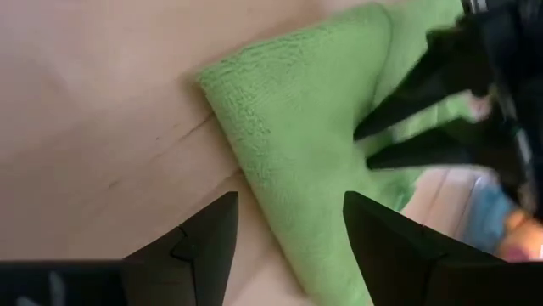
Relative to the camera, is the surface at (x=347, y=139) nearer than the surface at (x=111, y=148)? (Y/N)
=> N
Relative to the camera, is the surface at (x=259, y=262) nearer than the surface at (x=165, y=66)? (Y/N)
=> N
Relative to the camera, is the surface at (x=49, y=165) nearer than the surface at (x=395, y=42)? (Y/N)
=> Y
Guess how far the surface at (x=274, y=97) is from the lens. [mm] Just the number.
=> 123
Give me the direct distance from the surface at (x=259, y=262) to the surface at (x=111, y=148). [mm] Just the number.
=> 82
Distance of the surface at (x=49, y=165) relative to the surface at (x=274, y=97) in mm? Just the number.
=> 83
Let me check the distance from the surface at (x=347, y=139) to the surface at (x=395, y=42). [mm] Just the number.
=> 90
